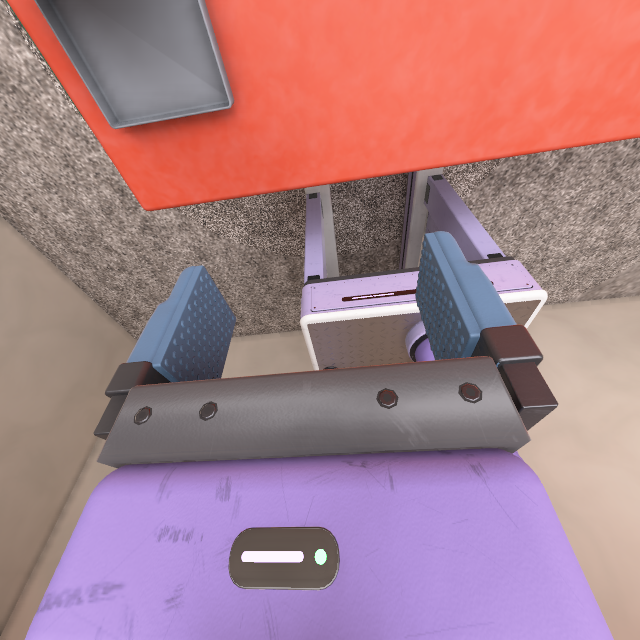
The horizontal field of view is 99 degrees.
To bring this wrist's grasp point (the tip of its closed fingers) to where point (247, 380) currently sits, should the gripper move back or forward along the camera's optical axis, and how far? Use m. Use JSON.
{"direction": "back", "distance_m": 0.059}

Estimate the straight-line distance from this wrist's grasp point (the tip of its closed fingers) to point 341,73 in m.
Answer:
0.562

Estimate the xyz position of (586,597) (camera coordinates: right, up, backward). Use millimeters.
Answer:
(38, -40, -39)

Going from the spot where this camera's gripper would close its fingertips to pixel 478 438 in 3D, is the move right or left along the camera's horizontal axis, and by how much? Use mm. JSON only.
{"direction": "right", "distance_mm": 33}

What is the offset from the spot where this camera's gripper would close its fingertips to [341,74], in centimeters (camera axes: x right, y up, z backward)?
(4.1, 42.6, -36.4)

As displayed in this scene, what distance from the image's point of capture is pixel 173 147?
0.575 meters

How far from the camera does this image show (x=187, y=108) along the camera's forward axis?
52.3cm

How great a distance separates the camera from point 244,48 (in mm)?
466

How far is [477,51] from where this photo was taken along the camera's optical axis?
47.5cm

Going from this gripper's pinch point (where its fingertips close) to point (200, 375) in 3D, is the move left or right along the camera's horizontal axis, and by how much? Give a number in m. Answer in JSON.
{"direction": "left", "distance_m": 0.046}

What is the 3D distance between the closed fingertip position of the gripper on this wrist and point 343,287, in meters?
0.581

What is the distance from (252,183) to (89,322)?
189.7 centimetres

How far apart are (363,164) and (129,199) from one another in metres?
1.331

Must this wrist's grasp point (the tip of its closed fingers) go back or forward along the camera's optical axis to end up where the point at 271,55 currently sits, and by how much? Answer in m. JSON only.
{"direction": "forward", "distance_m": 0.343}

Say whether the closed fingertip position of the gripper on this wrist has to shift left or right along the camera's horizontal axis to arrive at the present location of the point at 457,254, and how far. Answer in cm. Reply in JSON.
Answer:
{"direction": "right", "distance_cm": 5.1}

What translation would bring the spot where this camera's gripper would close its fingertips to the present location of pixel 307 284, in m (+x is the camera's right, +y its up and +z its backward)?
(-0.032, 0.079, -0.614)

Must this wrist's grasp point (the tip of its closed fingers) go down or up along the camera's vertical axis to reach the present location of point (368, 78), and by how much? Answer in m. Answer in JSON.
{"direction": "up", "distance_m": 0.424}

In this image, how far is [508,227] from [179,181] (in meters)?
1.670

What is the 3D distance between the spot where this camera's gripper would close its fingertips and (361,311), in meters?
0.524

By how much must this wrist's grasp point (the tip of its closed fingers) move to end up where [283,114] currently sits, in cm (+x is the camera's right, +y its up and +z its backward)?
(-7.0, 38.6, -40.6)
